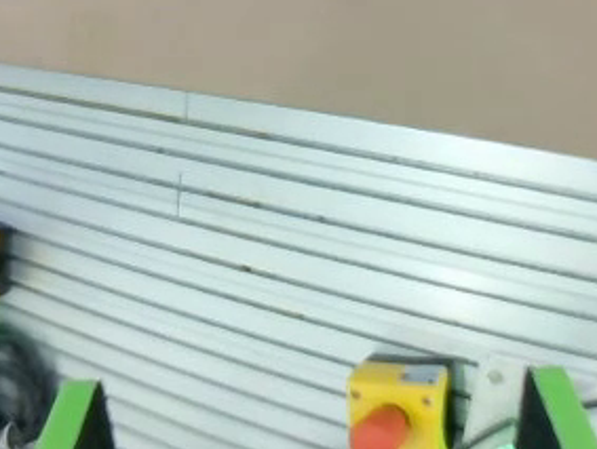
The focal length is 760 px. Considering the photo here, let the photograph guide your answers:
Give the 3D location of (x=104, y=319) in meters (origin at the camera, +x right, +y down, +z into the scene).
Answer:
(-0.196, 0.097, 0.761)

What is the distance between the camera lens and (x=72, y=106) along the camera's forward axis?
72.1 centimetres

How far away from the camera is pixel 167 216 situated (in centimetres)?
69.7

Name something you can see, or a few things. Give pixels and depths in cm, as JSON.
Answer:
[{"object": "slatted panel", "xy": [262, 285], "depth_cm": 67.0}]

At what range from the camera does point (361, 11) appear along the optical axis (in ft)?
1.44

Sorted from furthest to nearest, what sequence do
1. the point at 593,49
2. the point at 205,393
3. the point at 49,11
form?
the point at 205,393
the point at 49,11
the point at 593,49

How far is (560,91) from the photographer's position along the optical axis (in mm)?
400

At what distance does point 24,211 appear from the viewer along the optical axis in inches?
30.71

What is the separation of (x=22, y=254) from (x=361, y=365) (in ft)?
1.32

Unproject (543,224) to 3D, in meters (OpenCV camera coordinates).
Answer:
(0.182, 0.001, 0.554)

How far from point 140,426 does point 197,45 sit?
44.6cm

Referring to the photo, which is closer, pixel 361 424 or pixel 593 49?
pixel 593 49

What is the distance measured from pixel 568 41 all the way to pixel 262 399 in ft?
1.44

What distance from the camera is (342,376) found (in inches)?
25.80

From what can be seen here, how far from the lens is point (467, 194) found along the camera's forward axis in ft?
1.89

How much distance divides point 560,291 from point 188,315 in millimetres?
338

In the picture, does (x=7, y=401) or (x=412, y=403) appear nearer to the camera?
(x=412, y=403)

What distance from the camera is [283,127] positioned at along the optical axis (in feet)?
2.06
